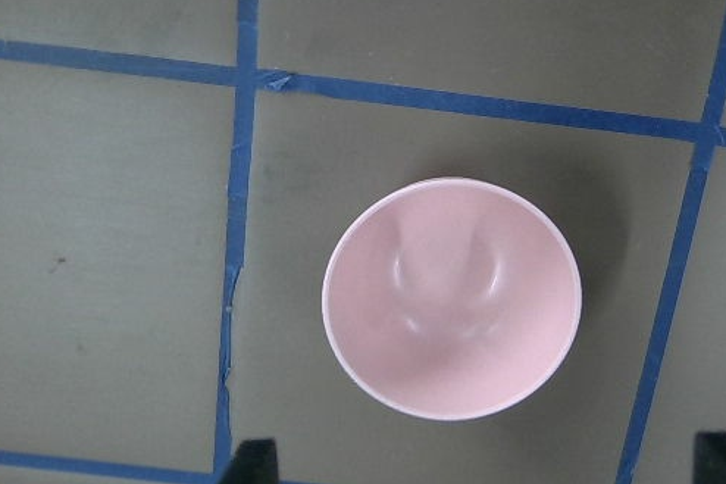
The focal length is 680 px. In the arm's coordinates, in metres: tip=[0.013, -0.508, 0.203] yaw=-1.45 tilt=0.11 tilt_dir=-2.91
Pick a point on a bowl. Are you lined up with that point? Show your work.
Bowl: at (451, 283)
Where the gripper would land: (451, 234)
Error right in the picture: about 0.000 m
Error up in the picture: about -0.028 m
Picture right, in the arm's axes = (cos(yaw), sin(yaw)) = (cos(-1.45), sin(-1.45)) = (0.121, -0.993)
Picture up, in the arm's axes = (-sin(yaw), cos(yaw)) = (0.993, 0.121)
Move = error right * picture right + error up * picture up = 0.000 * (0.121, -0.993) + (-0.028) * (0.993, 0.121) = (-0.028, -0.003) m
Target = tip + move = (0.013, -0.508) + (-0.028, -0.003) = (-0.015, -0.511) m
Distance to move = sqrt((-0.028)^2 + (-0.003)^2) = 0.028 m
Lined up (within 0.02 m)? 0.028 >= 0.02, so no
